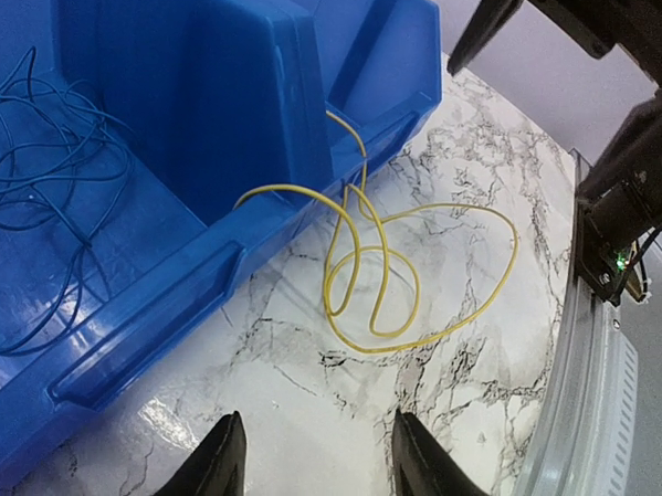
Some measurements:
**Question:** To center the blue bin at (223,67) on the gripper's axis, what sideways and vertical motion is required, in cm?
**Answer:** 3.3 cm left; 9.2 cm up

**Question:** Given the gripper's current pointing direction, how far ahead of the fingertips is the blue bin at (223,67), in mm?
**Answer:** 70 mm

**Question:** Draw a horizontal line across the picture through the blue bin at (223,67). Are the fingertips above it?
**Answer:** no

